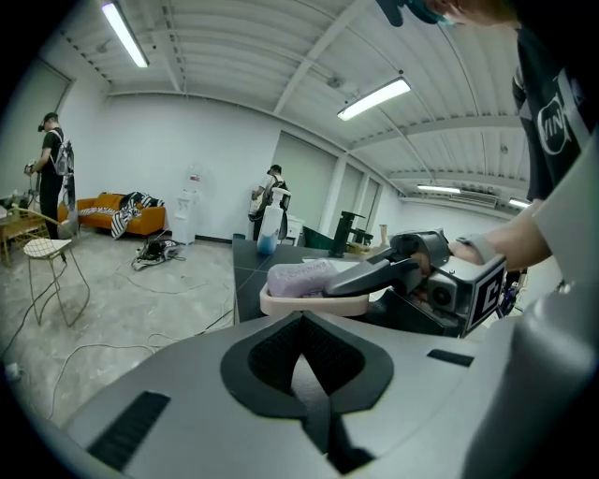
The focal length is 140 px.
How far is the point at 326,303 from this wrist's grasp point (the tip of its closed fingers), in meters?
0.021

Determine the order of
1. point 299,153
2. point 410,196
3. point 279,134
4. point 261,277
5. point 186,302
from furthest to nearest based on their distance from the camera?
point 410,196 → point 299,153 → point 279,134 → point 186,302 → point 261,277

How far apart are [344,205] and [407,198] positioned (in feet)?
8.323

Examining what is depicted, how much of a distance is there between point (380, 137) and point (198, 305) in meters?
3.855

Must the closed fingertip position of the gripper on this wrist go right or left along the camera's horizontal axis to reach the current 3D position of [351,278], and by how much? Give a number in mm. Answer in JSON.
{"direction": "right", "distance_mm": 40}

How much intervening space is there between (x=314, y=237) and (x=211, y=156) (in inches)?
101.20

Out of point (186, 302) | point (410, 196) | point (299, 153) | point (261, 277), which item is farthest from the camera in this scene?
point (410, 196)

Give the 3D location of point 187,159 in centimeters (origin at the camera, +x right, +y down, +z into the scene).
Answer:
(-201.5, -149.7, 196.4)

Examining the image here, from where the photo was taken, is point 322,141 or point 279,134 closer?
point 279,134

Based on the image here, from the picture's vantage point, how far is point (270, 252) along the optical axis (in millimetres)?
368

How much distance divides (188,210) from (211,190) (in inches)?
24.88

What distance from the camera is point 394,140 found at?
6.673 ft

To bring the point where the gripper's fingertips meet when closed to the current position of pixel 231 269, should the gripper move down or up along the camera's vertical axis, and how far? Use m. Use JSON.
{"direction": "down", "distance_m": 0.334}

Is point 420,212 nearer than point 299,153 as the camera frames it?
No

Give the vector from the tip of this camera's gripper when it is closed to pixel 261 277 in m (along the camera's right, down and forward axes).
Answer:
(-0.073, 0.010, 0.131)

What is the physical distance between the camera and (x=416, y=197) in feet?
12.546

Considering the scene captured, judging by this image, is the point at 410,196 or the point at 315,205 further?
the point at 410,196

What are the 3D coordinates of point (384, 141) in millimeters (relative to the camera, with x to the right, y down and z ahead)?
(1690, -1965, 2177)

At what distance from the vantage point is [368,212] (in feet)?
13.778

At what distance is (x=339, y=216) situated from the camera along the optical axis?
3.802 metres

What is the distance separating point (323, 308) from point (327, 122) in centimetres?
345.3

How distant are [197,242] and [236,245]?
8.347 ft

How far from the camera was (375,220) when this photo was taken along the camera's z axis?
4.171m

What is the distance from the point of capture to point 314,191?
3.311m

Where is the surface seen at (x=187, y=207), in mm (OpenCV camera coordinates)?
(-1782, -552, 1901)

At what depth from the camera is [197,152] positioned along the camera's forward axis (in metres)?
2.011

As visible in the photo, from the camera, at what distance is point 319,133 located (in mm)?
2577
